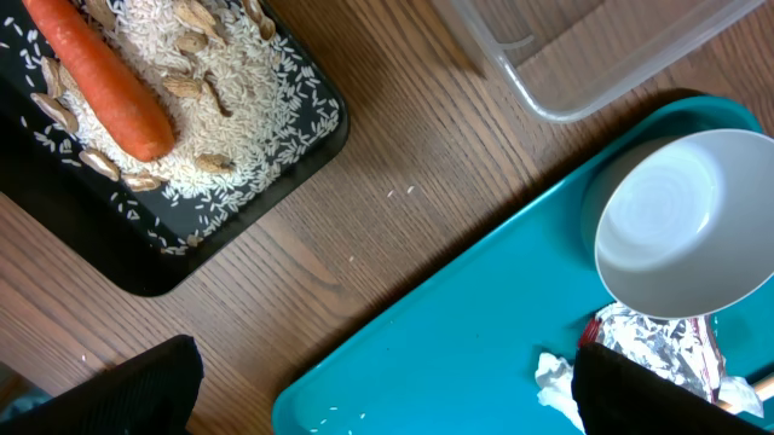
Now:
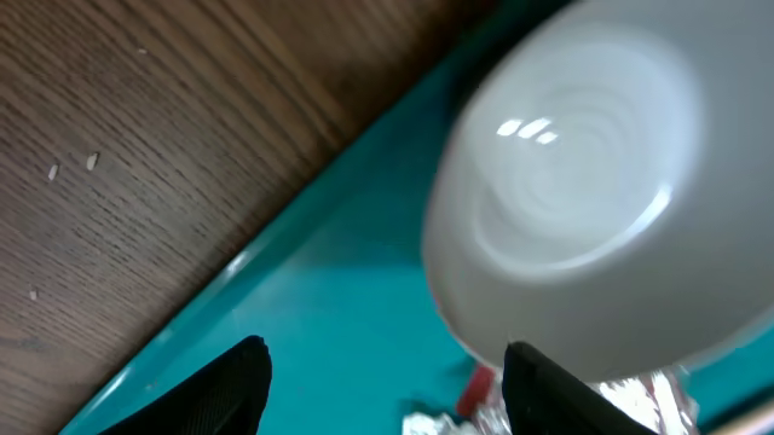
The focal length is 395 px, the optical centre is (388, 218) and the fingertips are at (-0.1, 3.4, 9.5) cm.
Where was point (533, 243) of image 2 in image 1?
[630, 248]
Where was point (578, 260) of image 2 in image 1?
[653, 258]
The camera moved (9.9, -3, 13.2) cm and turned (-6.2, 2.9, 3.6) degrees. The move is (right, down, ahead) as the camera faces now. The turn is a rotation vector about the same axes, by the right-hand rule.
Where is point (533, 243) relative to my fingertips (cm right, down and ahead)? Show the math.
Match in image 1: (630, 248)
Lens distortion: too large to triangulate
Depth ≈ 14.6 cm
Right of the camera = (x - centre x) · depth / focal length = (533 - 388) · 14.6 / 395 = 5.4 cm
Down from the camera = (y - centre y) · depth / focal length = (243 - 218) · 14.6 / 395 = 0.9 cm
Offset = (right, down, depth) - fingertips = (5.4, 0.9, 14.6) - (-0.1, 3.4, 9.5) = (5.5, -2.5, 5.1) cm
Is that point where the fingertips would close? no
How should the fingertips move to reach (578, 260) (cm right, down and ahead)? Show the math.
Match in image 1: (653, 258)
Lens distortion: small
With the camera's turn undone = (653, 258) rotated by (6.2, -2.9, -3.6) degrees = (625, 199)
Disparity in y = 199 - 260 = -61 px
Pixels from centre = 199 - 218 = -19 px
Depth = (focal length · move down - pixels from centre · move ahead) / disparity = (395 · (-3) - (-19) · 13.2) / (-61) = (-1185 - (-250.8)) / (-61) = -934.2 / (-61) = 15.3 cm
Right of the camera = (x - centre x) · depth / focal length = (578 - 388) · 15.3 / 395 = 7.4 cm
Down from the camera = (y - centre y) · depth / focal length = (260 - 218) · 15.3 / 395 = 1.6 cm
Offset = (right, down, depth) - fingertips = (7.4, 1.6, 15.3) - (-0.1, 3.4, 9.5) = (7.5, -1.8, 5.8) cm
Is that point where the fingertips would close? no
